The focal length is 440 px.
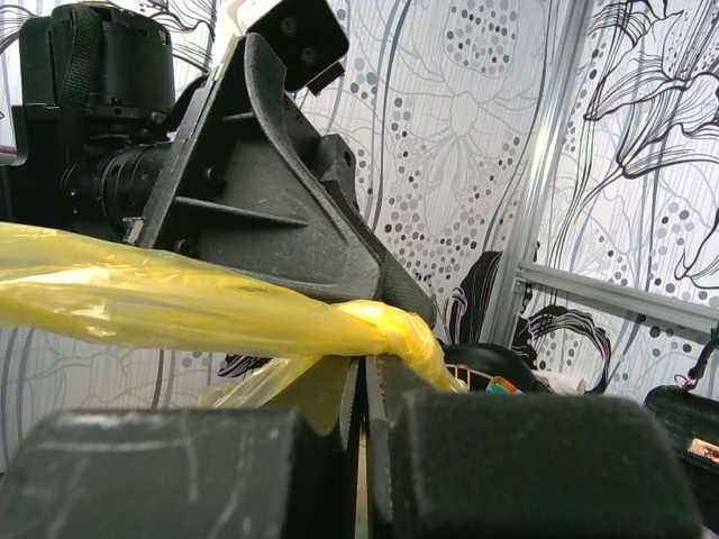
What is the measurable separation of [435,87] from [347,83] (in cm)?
15.4

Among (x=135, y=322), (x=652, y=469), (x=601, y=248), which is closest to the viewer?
(x=652, y=469)

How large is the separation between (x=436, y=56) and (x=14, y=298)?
0.75m

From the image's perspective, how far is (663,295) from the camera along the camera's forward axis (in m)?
0.59

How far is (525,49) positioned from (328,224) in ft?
2.61

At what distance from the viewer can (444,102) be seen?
2.411ft

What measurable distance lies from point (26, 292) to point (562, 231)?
80.4cm

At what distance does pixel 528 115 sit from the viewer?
79.9 cm

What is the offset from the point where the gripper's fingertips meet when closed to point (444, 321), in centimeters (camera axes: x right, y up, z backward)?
(16.0, -7.0, -69.5)

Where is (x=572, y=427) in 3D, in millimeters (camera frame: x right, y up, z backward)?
(16, -12, -33)

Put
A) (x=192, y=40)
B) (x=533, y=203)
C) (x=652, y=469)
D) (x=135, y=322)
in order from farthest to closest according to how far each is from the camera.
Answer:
(x=533, y=203) > (x=192, y=40) > (x=135, y=322) > (x=652, y=469)

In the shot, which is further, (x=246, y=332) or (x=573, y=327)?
(x=573, y=327)

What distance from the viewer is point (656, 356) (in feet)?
1.95

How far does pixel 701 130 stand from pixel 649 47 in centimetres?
17.5

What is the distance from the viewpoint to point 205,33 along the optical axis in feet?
1.94

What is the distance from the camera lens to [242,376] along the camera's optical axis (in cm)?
72.5

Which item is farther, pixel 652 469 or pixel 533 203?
pixel 533 203

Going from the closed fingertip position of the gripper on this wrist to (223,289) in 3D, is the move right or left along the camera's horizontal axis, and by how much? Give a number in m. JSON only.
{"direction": "left", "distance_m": 0.032}

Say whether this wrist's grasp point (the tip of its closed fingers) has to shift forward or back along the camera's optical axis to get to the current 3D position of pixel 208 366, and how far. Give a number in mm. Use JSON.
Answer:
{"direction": "forward", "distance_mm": 550}

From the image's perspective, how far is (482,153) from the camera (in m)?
0.78

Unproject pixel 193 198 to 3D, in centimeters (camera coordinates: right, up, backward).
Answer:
(-5.7, 2.6, -14.8)

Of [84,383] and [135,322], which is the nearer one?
[135,322]

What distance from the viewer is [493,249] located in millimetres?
843

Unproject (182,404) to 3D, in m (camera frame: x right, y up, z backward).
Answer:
(-0.287, -0.207, -0.698)

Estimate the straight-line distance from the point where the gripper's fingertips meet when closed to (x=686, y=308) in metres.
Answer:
0.58

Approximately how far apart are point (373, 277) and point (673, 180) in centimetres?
65.3

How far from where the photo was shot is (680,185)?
23.27 inches
